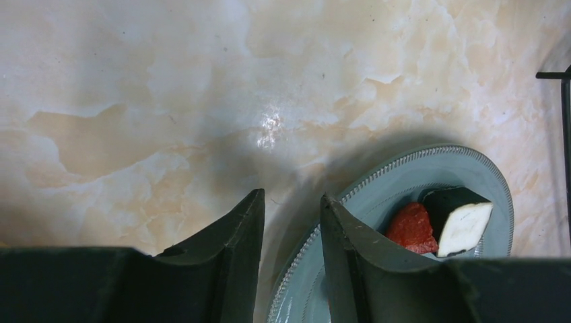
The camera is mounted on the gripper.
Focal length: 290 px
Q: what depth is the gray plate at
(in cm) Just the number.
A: 17.8
